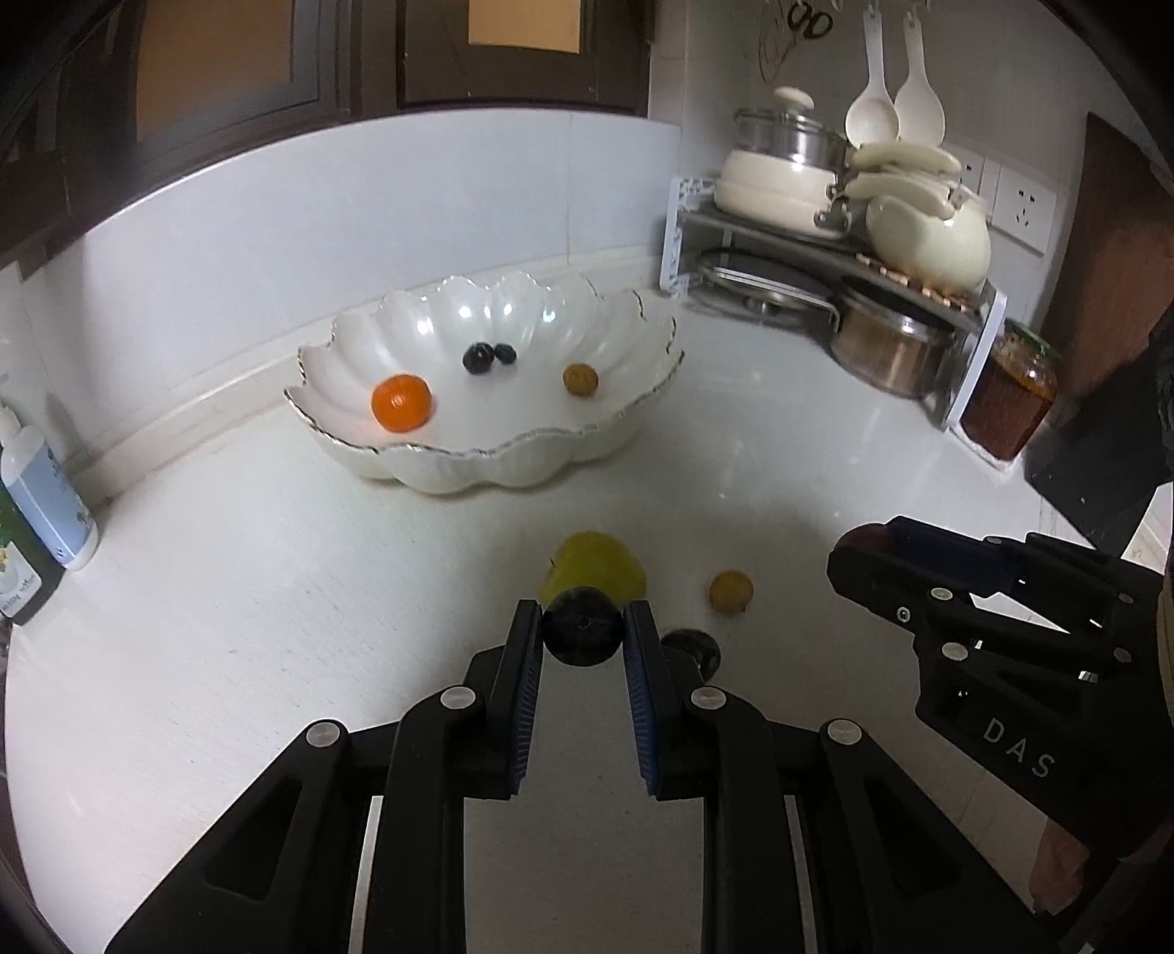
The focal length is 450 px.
Is the dark round fruit located at (580, 624) less wide than 4cm? Answer: yes
I need the image direction: is the yellow-green fruit located at (588, 558) up or down from the white scalloped bowl located at (552, 326) in this shot? Answer: down
Imagine sliding the dark round fruit located at (580, 624) to where the white scalloped bowl located at (552, 326) is: how far left/right, up/down and forward/back does it go, by the camera's axes? Answer: 2.7cm to the left / 18.7cm up / 27.5cm forward
When the yellow-green fruit located at (588, 558) is the comparison point, does the white scalloped bowl located at (552, 326) sit closer to the camera or farther from it? Answer: farther
